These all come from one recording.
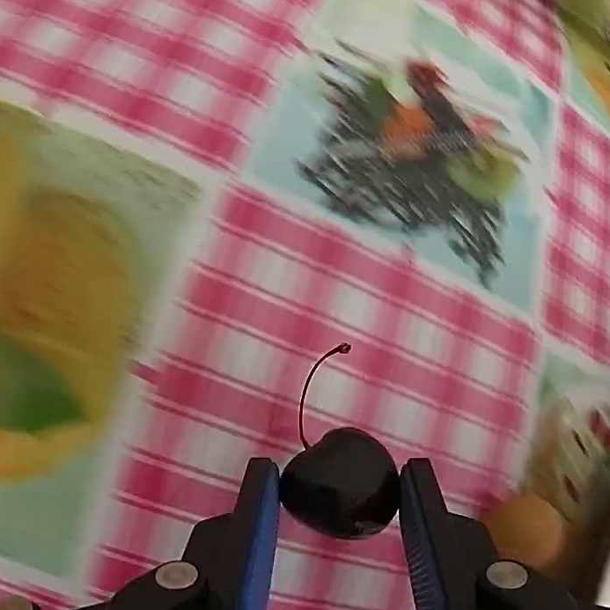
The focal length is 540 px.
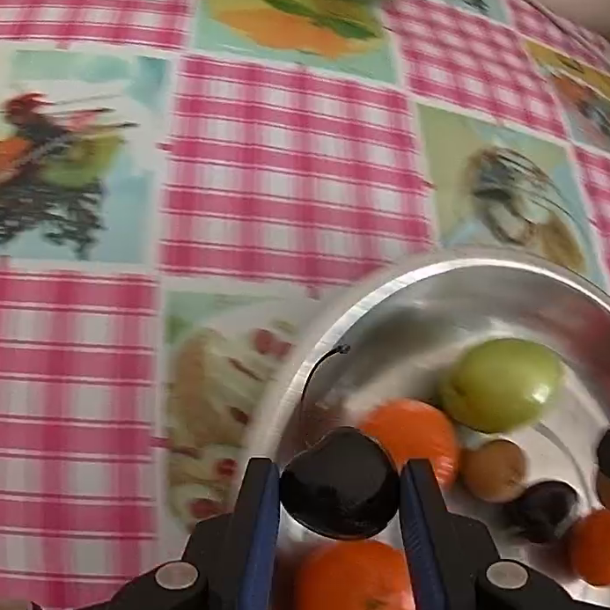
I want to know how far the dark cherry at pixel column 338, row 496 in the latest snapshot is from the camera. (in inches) About 4.7 inches
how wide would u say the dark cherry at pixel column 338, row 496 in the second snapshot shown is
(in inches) About 1.0 inches
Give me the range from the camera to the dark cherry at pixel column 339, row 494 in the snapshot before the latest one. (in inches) About 4.6 inches
